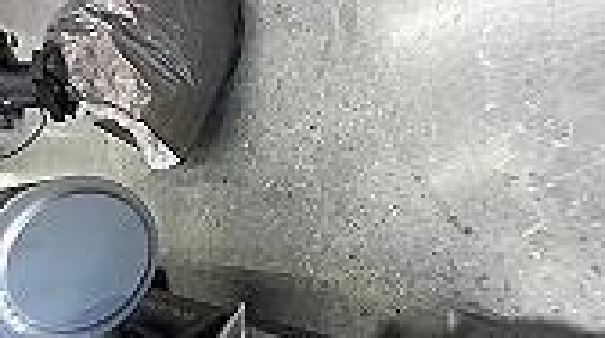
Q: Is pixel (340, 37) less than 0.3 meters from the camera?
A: No.
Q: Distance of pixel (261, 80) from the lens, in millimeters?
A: It's 512 millimeters away.
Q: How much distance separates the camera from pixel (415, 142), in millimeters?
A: I'd say 370 millimeters.
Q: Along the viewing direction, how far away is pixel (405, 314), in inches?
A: Estimated at 15 inches.
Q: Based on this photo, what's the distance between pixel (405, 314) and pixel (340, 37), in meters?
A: Close to 0.36 meters.
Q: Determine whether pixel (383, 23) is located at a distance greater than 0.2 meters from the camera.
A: Yes.
